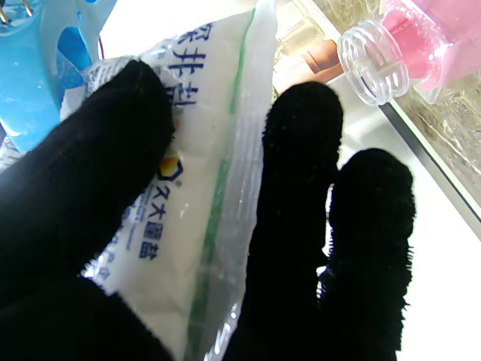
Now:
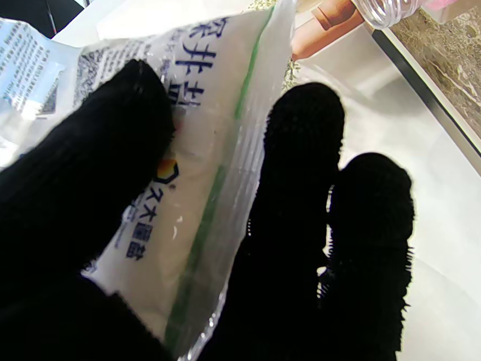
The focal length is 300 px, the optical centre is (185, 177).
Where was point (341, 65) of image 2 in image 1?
hidden
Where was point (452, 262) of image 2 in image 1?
[442, 311]
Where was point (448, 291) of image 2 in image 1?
[440, 342]
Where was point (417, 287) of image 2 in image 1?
[409, 337]
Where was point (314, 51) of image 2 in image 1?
hidden
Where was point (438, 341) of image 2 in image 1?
out of view
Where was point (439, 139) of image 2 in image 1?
[426, 186]
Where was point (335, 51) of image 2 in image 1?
hidden
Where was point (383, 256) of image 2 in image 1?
on the gripper
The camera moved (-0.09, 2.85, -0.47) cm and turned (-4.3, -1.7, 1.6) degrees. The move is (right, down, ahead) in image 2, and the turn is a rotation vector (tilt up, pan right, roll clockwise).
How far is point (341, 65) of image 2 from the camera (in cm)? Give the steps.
In image 1: hidden, so can't triangulate
Depth ≈ 61.7 cm
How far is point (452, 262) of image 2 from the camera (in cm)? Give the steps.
In image 1: (442, 311)
Lens distortion: too large to triangulate
Depth ≈ 46.7 cm
